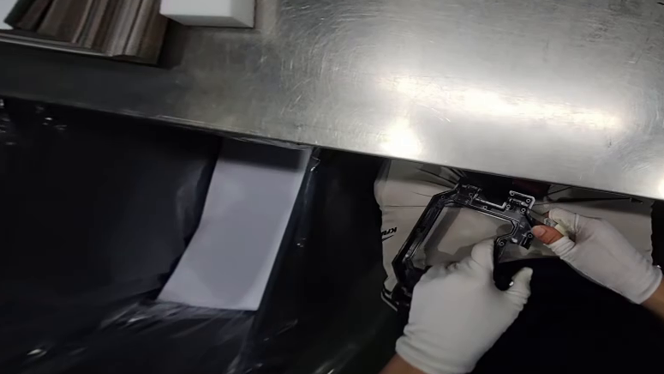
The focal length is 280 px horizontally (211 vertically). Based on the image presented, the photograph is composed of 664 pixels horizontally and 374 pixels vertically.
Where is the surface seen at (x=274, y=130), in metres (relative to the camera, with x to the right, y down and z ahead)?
(-0.044, -0.061, 0.293)

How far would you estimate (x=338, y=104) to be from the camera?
26.3cm

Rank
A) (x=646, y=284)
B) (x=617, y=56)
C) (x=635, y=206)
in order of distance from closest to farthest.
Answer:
(x=617, y=56) < (x=646, y=284) < (x=635, y=206)

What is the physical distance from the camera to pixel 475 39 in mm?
200

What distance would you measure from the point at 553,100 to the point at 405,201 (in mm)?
316

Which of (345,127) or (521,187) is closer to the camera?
(345,127)

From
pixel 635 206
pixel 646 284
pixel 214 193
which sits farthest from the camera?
pixel 214 193

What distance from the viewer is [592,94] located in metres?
0.159

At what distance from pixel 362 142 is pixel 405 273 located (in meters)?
0.217

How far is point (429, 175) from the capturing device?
0.440 metres

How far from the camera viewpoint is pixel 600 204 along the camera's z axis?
0.298m

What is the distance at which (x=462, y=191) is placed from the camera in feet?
1.113

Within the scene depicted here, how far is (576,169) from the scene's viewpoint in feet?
0.583

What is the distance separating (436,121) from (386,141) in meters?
0.047

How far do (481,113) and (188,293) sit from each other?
878 millimetres

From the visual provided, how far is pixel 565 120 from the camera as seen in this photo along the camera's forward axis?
0.568 feet

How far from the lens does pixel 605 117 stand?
0.156 meters

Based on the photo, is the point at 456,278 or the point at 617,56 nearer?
the point at 617,56

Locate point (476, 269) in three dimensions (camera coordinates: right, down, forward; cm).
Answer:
(12.4, 11.5, 27.5)

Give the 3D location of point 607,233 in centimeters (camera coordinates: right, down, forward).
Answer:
(24.2, 7.6, 20.6)

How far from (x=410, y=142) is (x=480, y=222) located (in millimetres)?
233

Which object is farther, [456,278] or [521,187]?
[521,187]

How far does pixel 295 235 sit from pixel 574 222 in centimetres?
34.0
